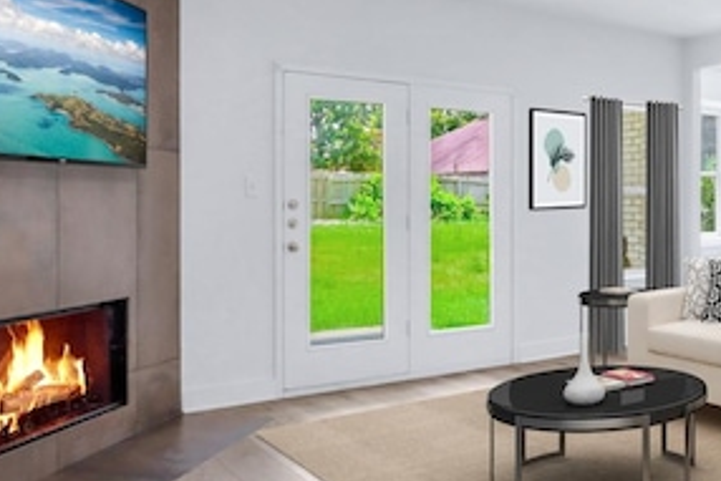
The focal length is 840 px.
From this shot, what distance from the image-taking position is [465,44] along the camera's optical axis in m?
5.63

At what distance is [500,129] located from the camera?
578 centimetres

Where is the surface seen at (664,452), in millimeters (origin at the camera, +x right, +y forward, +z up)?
(1370, 3633, -959)

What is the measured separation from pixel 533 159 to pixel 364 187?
138cm

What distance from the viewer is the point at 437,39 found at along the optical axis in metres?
5.53

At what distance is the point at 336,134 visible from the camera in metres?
5.24

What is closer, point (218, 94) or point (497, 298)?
point (218, 94)

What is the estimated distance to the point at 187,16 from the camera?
4.79m

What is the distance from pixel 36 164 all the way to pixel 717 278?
3.50 meters

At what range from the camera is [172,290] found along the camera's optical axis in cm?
477

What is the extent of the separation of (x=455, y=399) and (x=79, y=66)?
8.73 ft

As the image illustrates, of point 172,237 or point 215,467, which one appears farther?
point 172,237

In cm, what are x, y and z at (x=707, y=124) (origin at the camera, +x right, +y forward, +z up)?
(351, 800, 118)

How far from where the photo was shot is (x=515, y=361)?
5.96 meters

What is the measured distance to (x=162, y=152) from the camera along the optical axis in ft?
15.3

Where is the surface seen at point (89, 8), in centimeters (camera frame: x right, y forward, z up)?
(-119, 401, 105)

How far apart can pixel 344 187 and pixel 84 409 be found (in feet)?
6.25

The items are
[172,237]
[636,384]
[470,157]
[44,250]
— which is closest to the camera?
[636,384]

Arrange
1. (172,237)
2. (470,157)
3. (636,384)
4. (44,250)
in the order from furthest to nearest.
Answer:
(470,157) > (172,237) > (44,250) > (636,384)

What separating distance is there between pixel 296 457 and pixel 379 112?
7.55ft

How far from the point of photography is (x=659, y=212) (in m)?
6.61

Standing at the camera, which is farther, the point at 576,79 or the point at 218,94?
the point at 576,79

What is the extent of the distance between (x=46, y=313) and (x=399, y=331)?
2.25 metres
